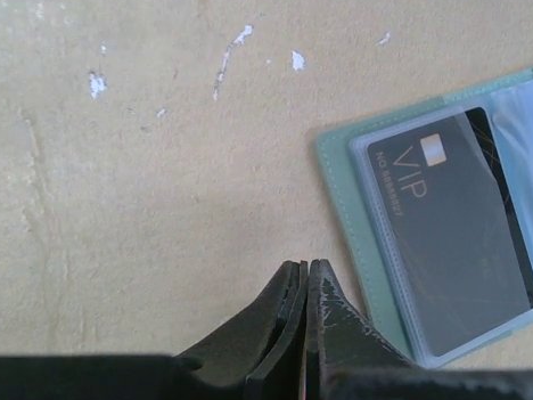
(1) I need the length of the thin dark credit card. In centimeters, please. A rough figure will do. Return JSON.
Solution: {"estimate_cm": 9}
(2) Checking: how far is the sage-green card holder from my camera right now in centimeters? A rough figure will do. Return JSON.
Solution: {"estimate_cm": 20}
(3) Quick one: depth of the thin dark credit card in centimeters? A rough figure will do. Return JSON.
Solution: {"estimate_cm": 19}
